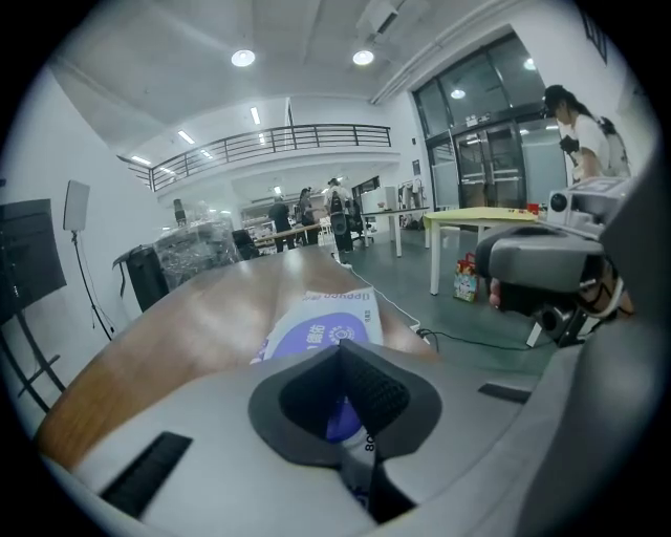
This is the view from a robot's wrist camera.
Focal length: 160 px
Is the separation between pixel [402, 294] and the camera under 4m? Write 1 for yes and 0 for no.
1

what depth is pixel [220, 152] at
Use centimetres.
Roughly 319.7cm.

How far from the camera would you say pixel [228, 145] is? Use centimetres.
Roughly 318.0cm.

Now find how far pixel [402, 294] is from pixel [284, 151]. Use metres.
Roughly 4.251m.

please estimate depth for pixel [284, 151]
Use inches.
Roughly 135.2in.

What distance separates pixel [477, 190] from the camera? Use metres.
Roughly 2.873m.

